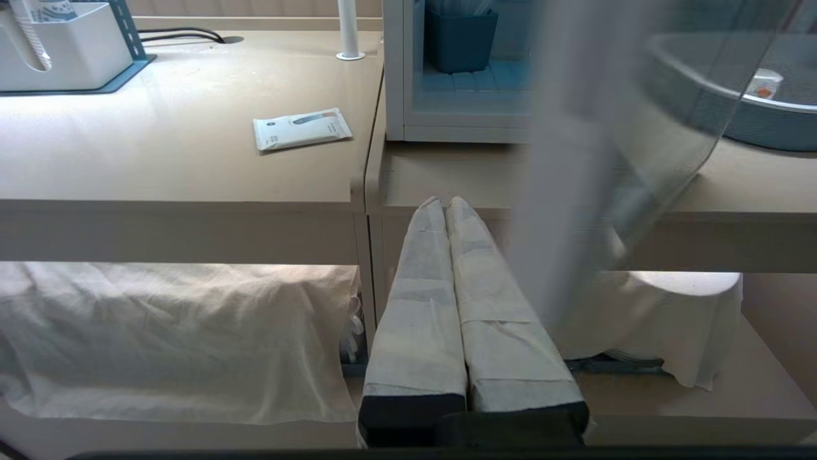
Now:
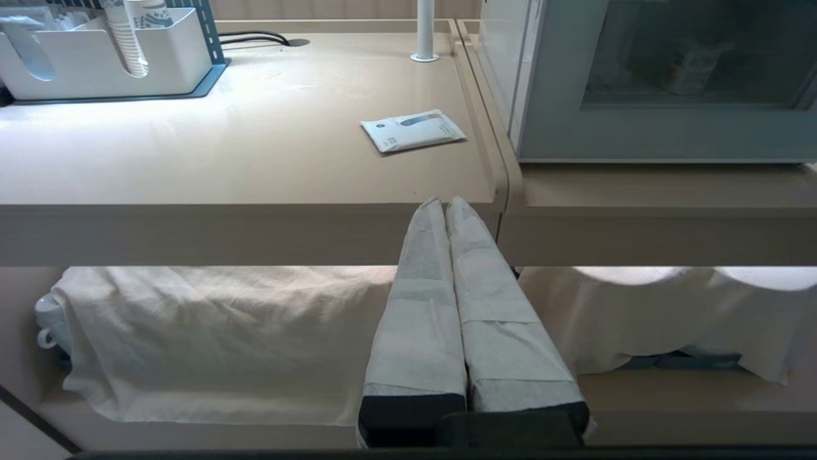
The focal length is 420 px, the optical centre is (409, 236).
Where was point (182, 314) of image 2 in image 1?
[99, 310]
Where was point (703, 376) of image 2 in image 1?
[629, 381]
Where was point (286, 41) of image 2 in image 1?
[220, 38]
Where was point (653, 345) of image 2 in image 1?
[573, 348]
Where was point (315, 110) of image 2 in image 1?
[216, 108]
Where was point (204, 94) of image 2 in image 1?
[113, 90]
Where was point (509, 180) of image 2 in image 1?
[365, 180]
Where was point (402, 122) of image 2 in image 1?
[295, 121]
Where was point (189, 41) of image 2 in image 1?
[97, 36]
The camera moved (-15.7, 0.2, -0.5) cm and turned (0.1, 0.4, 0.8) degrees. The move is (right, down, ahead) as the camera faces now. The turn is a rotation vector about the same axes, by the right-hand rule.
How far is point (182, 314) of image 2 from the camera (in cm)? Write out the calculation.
Match in image 1: (99, 310)
Lens distortion: small
Corrected for the turn = (99, 310) rotated by (-0.1, -0.4, -0.8) degrees = (95, 316)
Disparity in x = 95 - 182 = -87 px
Pixels from centre = 95 - 409 = -314 px
Depth = (focal length * move right - pixels from centre * move ahead) / disparity = (420 * (-15.7) - (-314) * (-0.5)) / (-87) = (-6594 - 157) / (-87) = -6751 / (-87) = 77.6 cm
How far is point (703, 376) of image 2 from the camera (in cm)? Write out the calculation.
Match in image 1: (629, 381)
Lens distortion: small
Corrected for the turn = (629, 381) rotated by (-0.1, -0.4, -0.8) degrees = (627, 378)
Disparity in x = 627 - 703 = -76 px
Pixels from centre = 627 - 409 = 218 px
Depth = (focal length * move right - pixels from centre * move ahead) / disparity = (420 * (-15.7) - 218 * (-0.5)) / (-76) = (-6594 - (-109)) / (-76) = -6485 / (-76) = 85.3 cm
